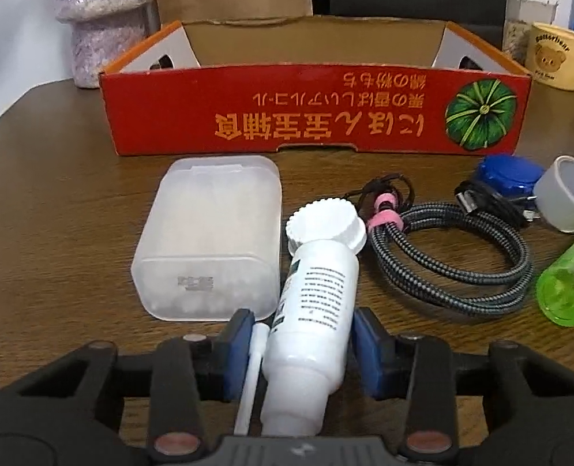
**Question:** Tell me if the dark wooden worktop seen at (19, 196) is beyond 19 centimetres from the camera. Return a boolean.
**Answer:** true

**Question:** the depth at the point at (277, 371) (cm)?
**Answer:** 12.6 centimetres

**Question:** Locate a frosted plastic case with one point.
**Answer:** (212, 240)

